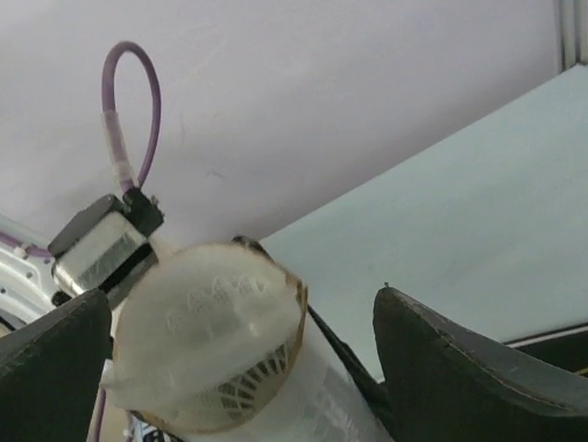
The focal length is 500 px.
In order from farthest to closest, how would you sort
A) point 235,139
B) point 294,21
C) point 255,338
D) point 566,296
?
point 235,139 → point 294,21 → point 566,296 → point 255,338

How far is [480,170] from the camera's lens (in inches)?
29.74

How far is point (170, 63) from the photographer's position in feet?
2.227

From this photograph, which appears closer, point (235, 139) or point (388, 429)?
point (388, 429)

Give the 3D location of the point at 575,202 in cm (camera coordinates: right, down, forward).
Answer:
(34.4, -2.2, 65.3)

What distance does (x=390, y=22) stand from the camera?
0.757m

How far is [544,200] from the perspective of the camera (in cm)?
67.3

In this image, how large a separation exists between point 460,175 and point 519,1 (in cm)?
28.9

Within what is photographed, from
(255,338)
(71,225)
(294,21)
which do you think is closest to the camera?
(255,338)

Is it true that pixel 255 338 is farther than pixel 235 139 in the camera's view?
No

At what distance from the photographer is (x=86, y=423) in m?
0.122

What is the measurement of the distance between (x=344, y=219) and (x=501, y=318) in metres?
0.283

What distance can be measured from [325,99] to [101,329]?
2.269 ft

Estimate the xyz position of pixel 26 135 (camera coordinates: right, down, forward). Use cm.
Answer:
(-37.0, -11.8, 65.9)

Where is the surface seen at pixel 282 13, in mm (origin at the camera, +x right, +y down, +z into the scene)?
(-18, -284, 697)

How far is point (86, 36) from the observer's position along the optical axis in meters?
0.624

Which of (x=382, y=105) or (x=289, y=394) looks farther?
(x=382, y=105)

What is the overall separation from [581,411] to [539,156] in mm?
745

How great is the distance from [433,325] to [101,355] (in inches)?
3.46

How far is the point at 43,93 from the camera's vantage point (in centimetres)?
63.9

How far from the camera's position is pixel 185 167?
765 mm

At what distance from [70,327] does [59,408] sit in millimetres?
18

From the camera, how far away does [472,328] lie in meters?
0.573
